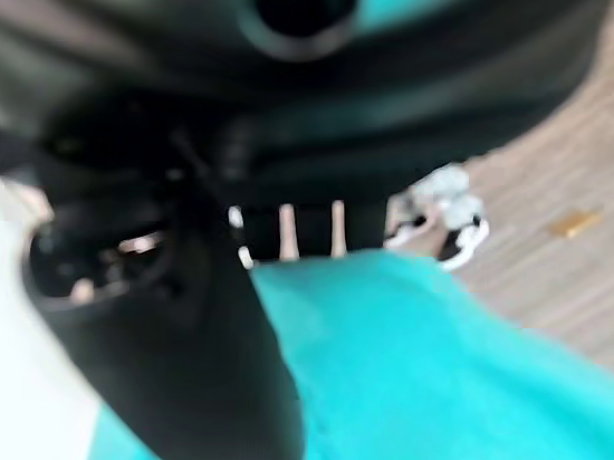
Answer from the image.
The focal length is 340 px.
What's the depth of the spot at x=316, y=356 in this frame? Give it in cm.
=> 9.2cm.
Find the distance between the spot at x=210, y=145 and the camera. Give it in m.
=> 0.059m.
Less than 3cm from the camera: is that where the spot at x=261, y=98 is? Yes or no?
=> No.
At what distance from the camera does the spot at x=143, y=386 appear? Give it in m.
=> 0.057m.
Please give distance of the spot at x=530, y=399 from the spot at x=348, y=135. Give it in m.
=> 0.083m.
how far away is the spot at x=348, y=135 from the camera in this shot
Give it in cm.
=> 6.0cm.
